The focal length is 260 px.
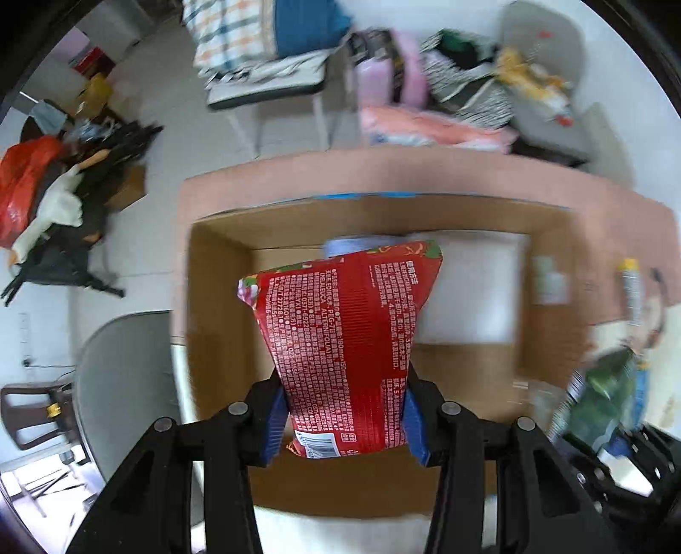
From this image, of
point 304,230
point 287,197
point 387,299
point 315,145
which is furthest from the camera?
point 315,145

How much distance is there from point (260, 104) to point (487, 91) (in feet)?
3.607

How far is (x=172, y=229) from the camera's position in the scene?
1090 mm

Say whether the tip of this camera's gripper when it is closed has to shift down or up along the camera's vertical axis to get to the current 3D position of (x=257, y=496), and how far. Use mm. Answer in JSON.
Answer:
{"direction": "down", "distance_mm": 149}

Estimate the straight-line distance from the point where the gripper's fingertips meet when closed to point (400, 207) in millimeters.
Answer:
115

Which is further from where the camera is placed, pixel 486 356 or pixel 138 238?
pixel 138 238

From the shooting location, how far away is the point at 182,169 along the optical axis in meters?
1.108

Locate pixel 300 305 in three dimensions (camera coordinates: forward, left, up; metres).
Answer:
(0.089, 0.014, -0.005)

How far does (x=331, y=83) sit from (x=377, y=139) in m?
0.697

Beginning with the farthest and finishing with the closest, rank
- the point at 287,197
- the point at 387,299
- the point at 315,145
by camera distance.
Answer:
the point at 315,145, the point at 287,197, the point at 387,299

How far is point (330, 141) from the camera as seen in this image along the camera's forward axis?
1.032m

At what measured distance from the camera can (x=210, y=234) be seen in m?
0.211

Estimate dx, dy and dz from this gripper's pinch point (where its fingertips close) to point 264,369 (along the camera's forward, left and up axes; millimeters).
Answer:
(138, 85, -53)

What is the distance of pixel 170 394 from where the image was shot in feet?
1.044

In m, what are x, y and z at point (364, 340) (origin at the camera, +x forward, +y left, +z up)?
(0.087, -0.008, -0.017)

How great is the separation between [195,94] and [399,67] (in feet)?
4.693

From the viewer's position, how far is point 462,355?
0.822ft

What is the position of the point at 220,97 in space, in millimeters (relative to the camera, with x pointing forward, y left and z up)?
(641, 412, 654)

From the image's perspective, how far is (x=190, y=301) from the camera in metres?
0.186

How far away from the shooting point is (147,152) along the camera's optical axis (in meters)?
1.152

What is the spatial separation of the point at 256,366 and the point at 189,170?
1.307m

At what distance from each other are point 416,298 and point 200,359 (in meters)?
0.189

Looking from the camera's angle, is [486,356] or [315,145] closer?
[486,356]

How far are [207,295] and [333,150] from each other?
0.218 metres

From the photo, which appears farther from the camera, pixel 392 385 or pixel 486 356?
pixel 486 356

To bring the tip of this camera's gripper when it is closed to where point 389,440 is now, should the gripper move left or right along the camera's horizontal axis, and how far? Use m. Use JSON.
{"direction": "right", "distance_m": 0.020}

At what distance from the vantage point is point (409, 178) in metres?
0.274
